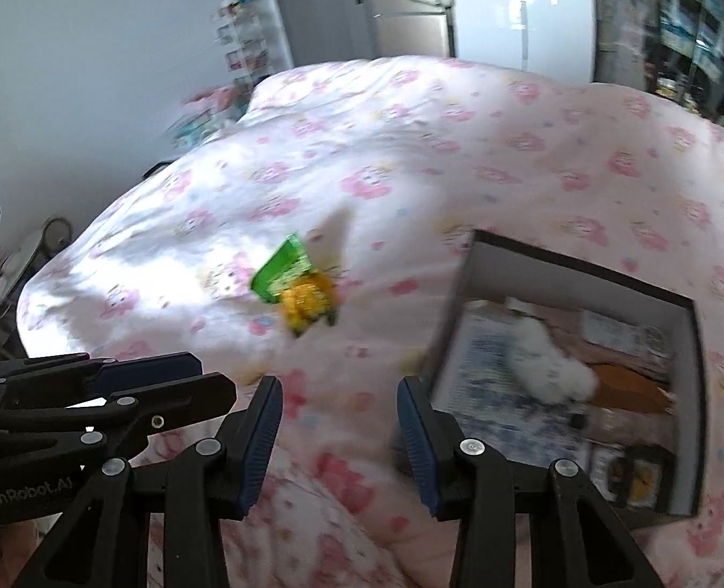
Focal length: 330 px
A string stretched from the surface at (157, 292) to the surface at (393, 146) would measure 0.489 m.
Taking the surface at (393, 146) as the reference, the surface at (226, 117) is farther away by 1.132 m.
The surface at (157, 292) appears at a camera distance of 0.447 m.
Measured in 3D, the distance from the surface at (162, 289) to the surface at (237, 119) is 1.801 m.
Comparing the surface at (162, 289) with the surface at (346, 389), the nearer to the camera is the surface at (346, 389).
